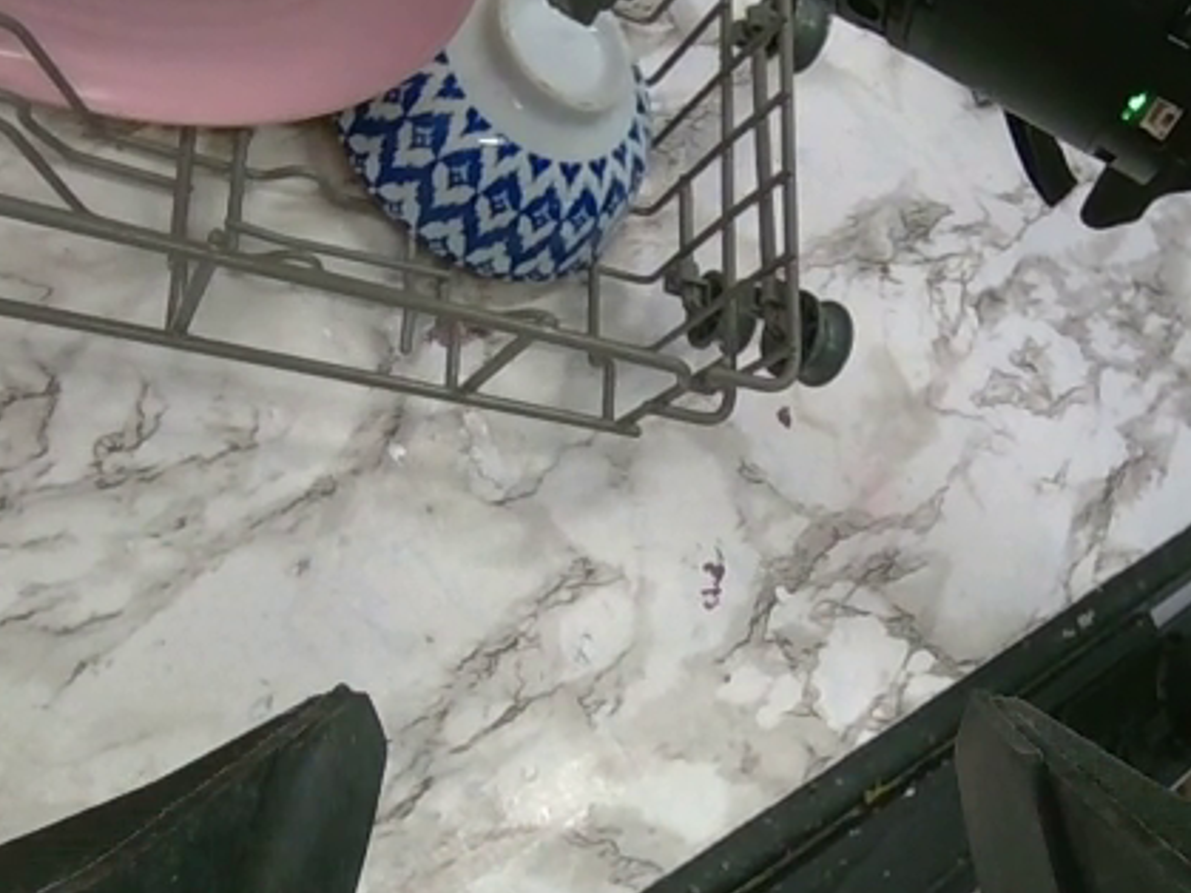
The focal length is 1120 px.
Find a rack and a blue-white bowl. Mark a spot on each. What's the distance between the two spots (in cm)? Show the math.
Rack: at (692, 319), depth: about 41.4 cm
Blue-white bowl: at (501, 154), depth: about 35.0 cm
Offset in the image plane: about 6.9 cm
Depth offset = 41.4 - 35.0 = 6.4 cm
Total distance = sqrt(offset in the image plane^2 + depth offset^2) = sqrt(6.9^2 + 6.4^2) = 9.4 cm
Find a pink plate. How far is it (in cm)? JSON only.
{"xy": [217, 7], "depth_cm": 30.5}
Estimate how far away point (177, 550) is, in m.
0.33
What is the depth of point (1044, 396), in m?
0.58
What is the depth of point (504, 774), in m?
0.38
